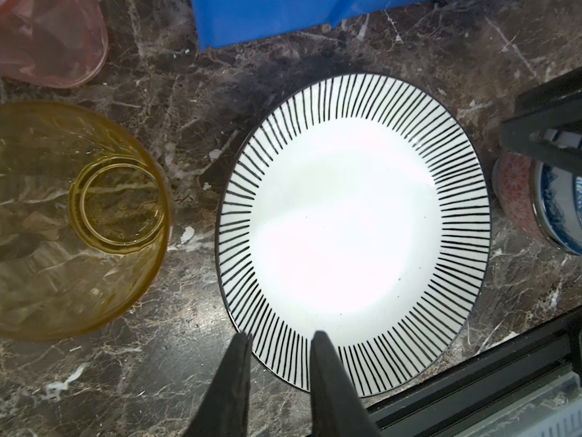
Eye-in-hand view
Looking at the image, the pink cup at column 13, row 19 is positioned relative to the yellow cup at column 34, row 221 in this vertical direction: up.
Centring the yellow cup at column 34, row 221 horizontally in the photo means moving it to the right.
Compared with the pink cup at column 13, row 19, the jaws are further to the right in the image.
